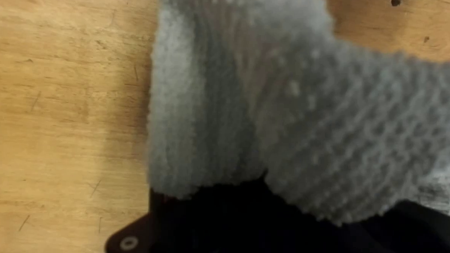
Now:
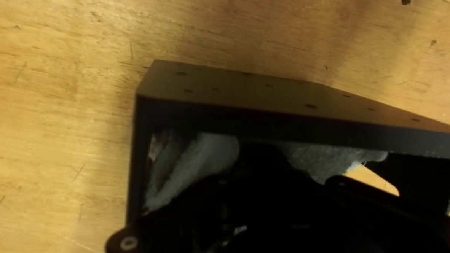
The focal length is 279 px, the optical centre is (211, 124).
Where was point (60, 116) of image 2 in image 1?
[75, 138]
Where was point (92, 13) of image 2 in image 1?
[97, 41]
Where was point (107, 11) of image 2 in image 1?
[111, 38]
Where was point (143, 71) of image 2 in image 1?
[148, 90]
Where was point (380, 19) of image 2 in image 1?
[372, 21]
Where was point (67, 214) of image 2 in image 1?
[88, 228]
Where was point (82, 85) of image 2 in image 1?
[92, 108]
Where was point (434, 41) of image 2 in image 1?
[427, 37]
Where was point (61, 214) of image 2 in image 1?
[82, 227]
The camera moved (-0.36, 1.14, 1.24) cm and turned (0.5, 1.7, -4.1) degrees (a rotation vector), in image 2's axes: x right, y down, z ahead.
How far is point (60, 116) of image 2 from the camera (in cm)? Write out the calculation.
Same point in image 1: (75, 138)
Lens distortion: small
With the camera's turn undone = (75, 138) rotated by (-0.5, -1.7, 4.1) degrees = (64, 130)
Shift in y = 130 - 116 = 14 px
Pixels from centre = 130 - 124 = 6 px
Depth = (focal length * move down - pixels from centre * move ahead) / shift = (279 * 1.14 - 6 * 1.24) / 14 = (318.06 - 7.44) / 14 = 310.62 / 14 = 22.2 cm
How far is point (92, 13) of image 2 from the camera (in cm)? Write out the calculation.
Same point in image 1: (97, 41)
Lens distortion: small
With the camera's turn undone = (97, 41) rotated by (-0.5, -1.7, 4.1) degrees = (94, 34)
Shift in y = 34 - 13 = 21 px
Pixels from centre = 34 - 124 = -90 px
Depth = (focal length * move down - pixels from centre * move ahead) / shift = (279 * 1.14 - (-90) * 1.24) / 21 = (318.06 - (-111.6)) / 21 = 429.66 / 21 = 20.5 cm
